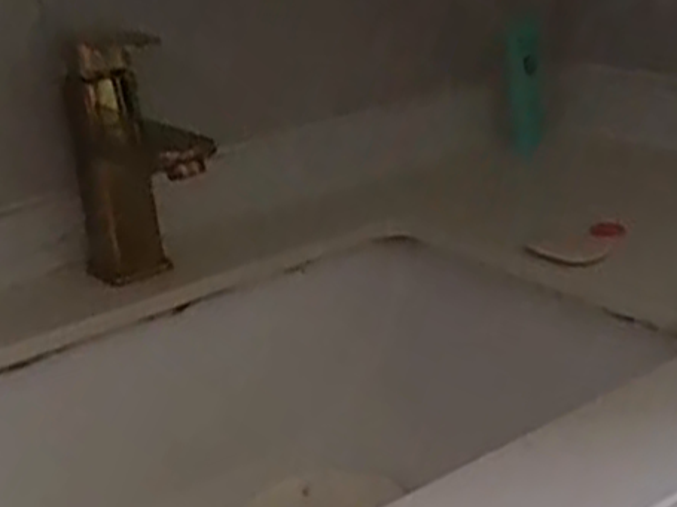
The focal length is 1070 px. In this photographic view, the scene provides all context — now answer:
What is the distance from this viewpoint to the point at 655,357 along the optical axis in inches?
26.54

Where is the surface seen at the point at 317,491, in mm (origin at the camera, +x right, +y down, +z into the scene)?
(-15, 167, 745)

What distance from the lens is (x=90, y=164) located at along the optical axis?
0.755 m

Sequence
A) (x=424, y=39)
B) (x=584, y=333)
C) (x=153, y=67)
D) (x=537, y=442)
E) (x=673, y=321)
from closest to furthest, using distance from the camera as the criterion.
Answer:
(x=537, y=442) < (x=673, y=321) < (x=584, y=333) < (x=424, y=39) < (x=153, y=67)

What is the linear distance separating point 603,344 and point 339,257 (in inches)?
8.10

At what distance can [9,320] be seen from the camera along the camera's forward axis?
76.2cm

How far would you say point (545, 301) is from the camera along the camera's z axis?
0.725m

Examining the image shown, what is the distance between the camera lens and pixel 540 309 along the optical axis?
733 millimetres

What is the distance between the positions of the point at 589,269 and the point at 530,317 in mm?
73

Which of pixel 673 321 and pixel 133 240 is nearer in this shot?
pixel 673 321

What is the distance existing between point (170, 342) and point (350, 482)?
0.161m

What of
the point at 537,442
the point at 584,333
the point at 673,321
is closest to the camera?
the point at 537,442

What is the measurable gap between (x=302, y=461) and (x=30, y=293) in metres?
0.231

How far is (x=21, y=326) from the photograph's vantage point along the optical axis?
0.766 metres

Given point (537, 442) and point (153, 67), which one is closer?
point (537, 442)

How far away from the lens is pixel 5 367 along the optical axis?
2.286 feet

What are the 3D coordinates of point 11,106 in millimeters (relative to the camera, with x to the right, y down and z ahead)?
(-229, -103, 745)

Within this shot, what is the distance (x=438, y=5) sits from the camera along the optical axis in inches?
28.92

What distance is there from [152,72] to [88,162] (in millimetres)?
284

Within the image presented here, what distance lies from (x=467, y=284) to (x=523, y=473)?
0.284 m

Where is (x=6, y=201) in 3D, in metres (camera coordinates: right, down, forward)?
(-0.236, -0.037, 0.755)

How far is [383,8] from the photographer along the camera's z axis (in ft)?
2.580

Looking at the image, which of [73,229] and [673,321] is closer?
[673,321]
